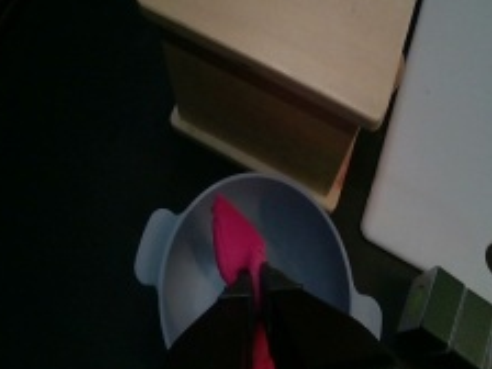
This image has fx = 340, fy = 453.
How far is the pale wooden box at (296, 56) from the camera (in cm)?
22.4
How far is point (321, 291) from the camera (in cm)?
27.1
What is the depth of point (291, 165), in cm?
30.2
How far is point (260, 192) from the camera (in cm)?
27.5
